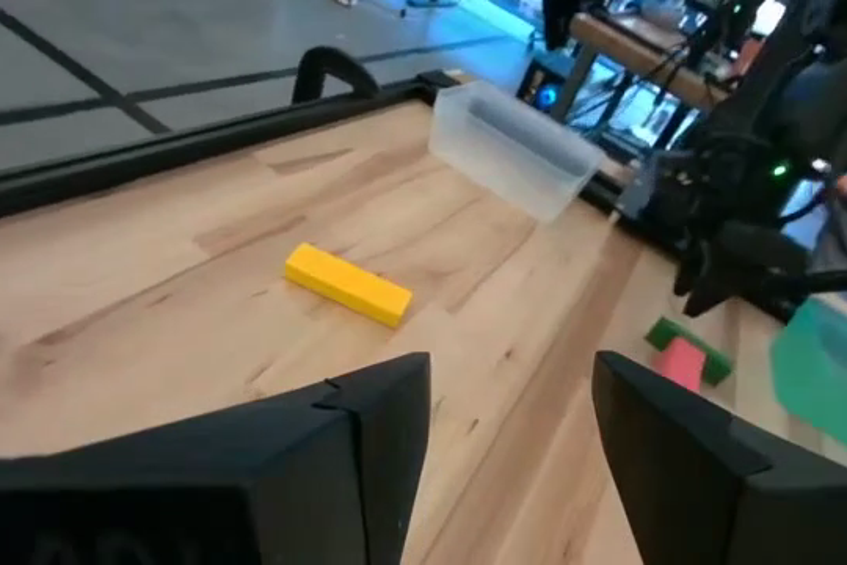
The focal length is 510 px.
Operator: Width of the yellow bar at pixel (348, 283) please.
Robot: 1.2 inches
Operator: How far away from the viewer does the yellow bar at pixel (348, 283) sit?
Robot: 14.3 inches
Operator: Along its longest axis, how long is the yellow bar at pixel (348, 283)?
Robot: 3.6 inches
